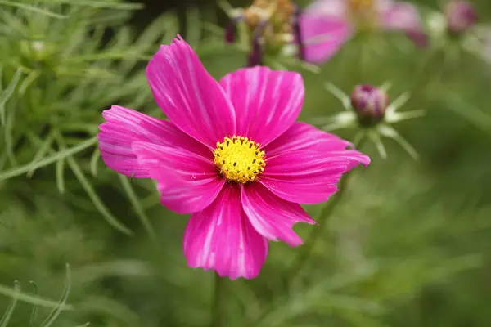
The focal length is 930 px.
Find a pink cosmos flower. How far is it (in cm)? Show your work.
Location: (228, 157)
Edge pixels: (113, 105), (312, 221)
Span in pixels = sqrt((312 - 113)^2 + (221 - 105)^2) = 230 px
Physical span: about 6.1 cm
Distance = focal length * physical span / span in pixels = 930 * 6.1 / 230 = 24.7 cm
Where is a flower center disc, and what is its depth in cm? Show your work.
Location: (239, 159)
Edge pixels: (217, 147), (263, 171)
Span in pixels = sqrt((263 - 217)^2 + (171 - 147)^2) = 52 px
Physical span: about 1.4 cm
Distance = focal length * physical span / span in pixels = 930 * 1.4 / 52 = 25.0 cm
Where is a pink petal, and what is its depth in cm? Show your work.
Location: (190, 94)
Edge pixels: (159, 51), (222, 139)
Span in pixels = sqrt((222 - 159)^2 + (139 - 51)^2) = 108 px
Physical span: about 2.9 cm
Distance = focal length * physical span / span in pixels = 930 * 2.9 / 108 = 25.0 cm
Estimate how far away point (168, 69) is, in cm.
24.3
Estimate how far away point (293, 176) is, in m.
0.249
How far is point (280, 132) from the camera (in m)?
0.255
